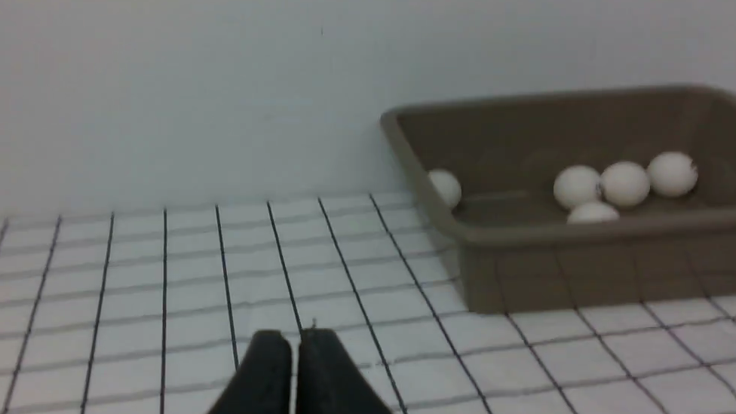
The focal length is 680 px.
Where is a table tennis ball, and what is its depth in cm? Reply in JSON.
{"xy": [673, 172], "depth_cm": 59.7}
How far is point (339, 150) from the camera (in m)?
0.615
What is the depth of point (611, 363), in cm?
44.1
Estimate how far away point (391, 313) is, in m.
0.501
